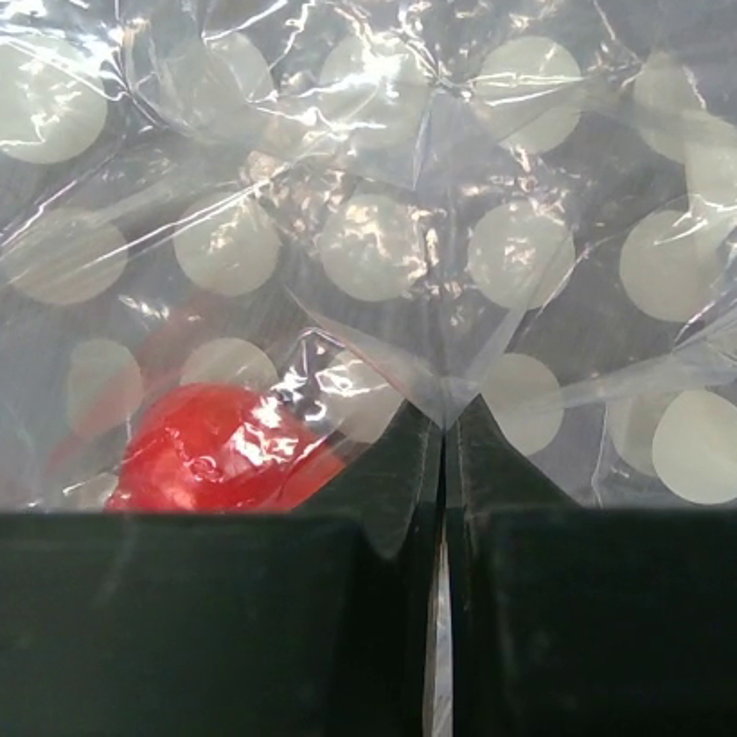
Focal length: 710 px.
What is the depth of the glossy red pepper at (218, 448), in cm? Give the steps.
Actual size ~ 5.2 cm
Opposite edges: (128, 448), (326, 448)
Size in the image = 326 - 128 = 198 px
Distance from the camera = focal length * actual size / size in the image = 710 * 5.2 / 198 = 18.6 cm
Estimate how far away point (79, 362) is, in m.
0.20
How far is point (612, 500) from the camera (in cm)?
20.6
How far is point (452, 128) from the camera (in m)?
0.20
